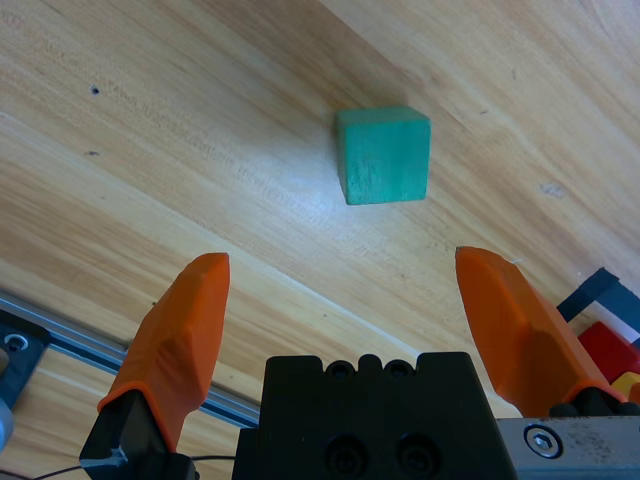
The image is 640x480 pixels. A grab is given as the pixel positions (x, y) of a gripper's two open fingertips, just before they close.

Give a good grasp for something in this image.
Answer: [[318, 151], [431, 144]]

